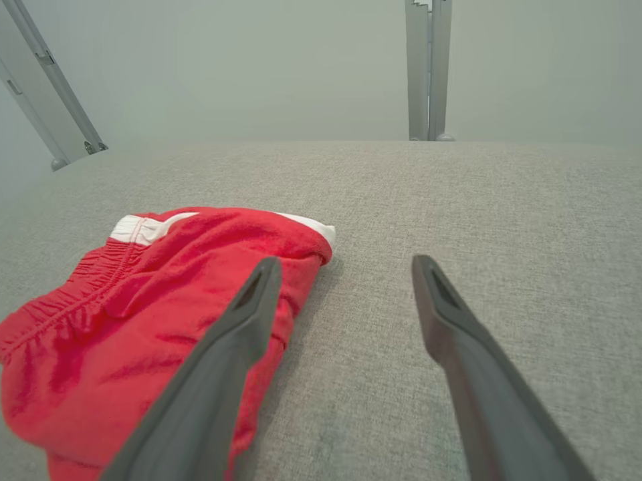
between point (x=52, y=339) and point (x=334, y=195) which is further from camera
Answer: point (x=334, y=195)
Next, the distance between point (x=362, y=330) and point (x=605, y=288). (in m) Number only.
Answer: 0.136
distance from point (x=52, y=339) to point (x=5, y=326)? (in m) Number only.
Answer: 0.025
how about point (x=362, y=330), is it farther than 0.08 m from the camera
Answer: yes
Judge whether point (x=632, y=206) lies more than 0.4 m away from the camera.
Answer: no
Distance of point (x=605, y=288) from the lens? (in m) Number only.
Answer: 0.171
Compute the norm of the vector from point (x=334, y=195) to point (x=632, y=206). (in m) Number only.
Answer: 0.221
